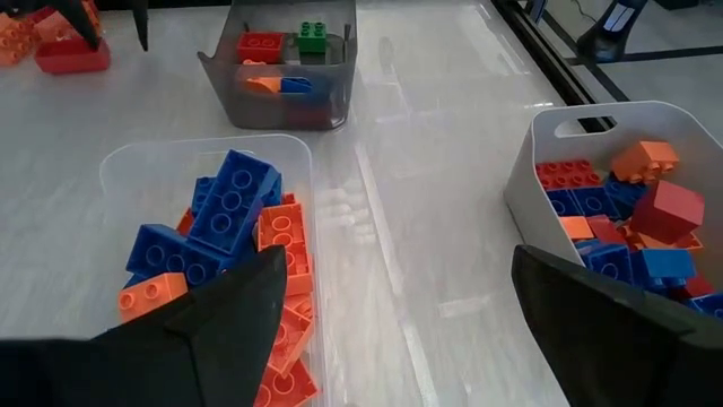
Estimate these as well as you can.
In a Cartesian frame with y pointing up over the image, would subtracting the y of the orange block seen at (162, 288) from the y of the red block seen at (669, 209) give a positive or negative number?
positive
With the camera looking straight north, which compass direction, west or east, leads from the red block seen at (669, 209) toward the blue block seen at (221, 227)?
west
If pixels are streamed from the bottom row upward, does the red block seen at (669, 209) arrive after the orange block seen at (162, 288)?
yes
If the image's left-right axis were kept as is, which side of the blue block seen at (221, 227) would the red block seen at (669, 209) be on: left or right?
right
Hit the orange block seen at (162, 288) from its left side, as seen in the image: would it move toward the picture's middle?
yes
